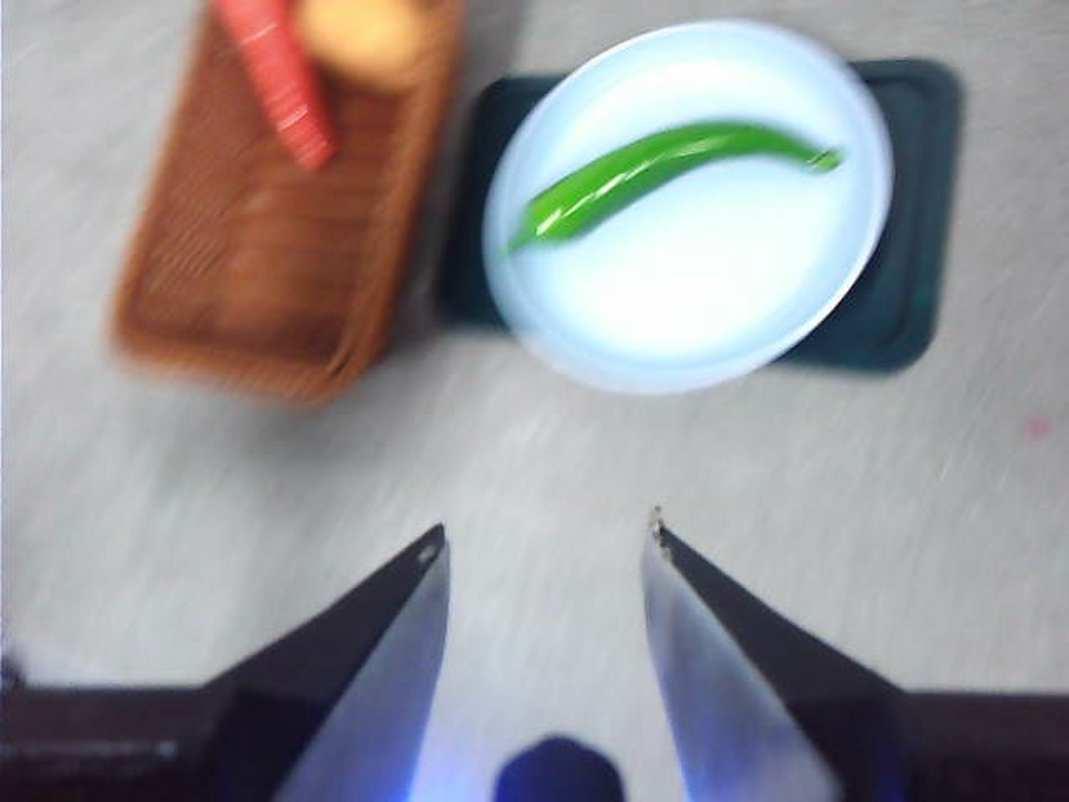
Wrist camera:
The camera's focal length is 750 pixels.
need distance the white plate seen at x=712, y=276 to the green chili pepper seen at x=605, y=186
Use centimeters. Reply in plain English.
distance from the white plate seen at x=712, y=276 to the green chili pepper seen at x=605, y=186 is roughly 7.3 centimeters
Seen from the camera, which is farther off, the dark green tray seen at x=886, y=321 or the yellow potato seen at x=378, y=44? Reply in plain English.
Given the dark green tray seen at x=886, y=321 and the yellow potato seen at x=378, y=44, the farther one from the lens is the yellow potato.
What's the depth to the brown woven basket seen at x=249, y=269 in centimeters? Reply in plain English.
From the viewpoint of this photo, the brown woven basket seen at x=249, y=269 is 49.5 centimeters away.
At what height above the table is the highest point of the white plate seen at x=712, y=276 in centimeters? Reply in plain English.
The top of the white plate seen at x=712, y=276 is 3.2 centimeters above the table.
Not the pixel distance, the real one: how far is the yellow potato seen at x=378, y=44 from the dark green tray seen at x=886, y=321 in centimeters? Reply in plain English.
Measured point to point, the yellow potato seen at x=378, y=44 and the dark green tray seen at x=886, y=321 are 31.7 centimeters apart.
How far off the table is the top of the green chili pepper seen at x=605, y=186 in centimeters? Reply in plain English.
Measured up from the table, the highest point of the green chili pepper seen at x=605, y=186 is at 3.6 centimeters.
